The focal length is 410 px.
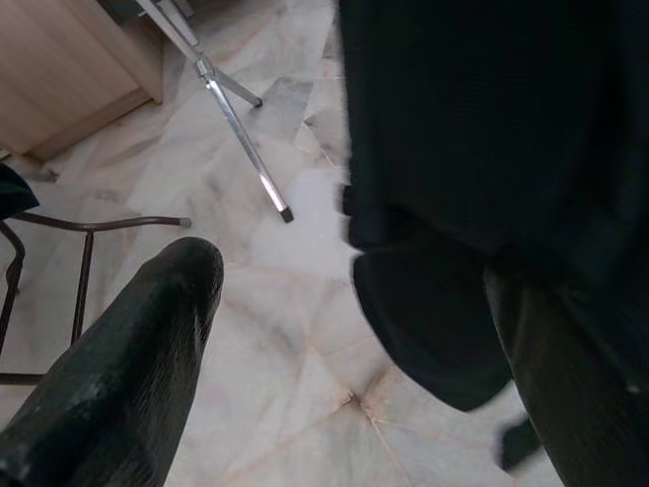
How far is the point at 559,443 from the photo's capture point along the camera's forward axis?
73 millimetres

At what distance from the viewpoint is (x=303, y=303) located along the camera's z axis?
2.768 ft

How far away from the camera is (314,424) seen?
28.92 inches

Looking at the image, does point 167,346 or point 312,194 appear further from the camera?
point 312,194

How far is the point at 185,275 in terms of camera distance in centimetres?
7.7

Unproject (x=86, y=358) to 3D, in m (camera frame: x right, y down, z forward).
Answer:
(-0.034, 0.016, 0.057)

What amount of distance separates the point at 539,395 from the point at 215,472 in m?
0.832

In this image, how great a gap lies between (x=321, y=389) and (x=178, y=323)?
732 mm

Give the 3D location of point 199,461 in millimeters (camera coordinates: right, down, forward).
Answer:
(-241, 413, 787)

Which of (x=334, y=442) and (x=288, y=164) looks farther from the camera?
(x=288, y=164)

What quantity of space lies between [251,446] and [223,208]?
22.15 inches

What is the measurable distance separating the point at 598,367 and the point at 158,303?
6.9 centimetres

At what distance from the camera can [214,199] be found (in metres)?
1.067

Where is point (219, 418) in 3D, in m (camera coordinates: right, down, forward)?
(-0.207, 0.339, 0.808)

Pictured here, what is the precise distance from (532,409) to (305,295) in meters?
0.777

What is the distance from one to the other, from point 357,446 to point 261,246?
0.471 m

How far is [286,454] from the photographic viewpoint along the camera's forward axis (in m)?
0.730

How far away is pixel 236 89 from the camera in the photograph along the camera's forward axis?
1.021 m

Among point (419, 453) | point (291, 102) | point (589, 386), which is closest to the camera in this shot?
point (589, 386)

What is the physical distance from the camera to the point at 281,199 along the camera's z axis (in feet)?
3.049

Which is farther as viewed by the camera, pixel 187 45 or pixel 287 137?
pixel 287 137

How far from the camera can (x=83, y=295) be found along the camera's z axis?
903 mm

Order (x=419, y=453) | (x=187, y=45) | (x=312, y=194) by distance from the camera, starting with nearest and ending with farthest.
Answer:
(x=419, y=453)
(x=187, y=45)
(x=312, y=194)
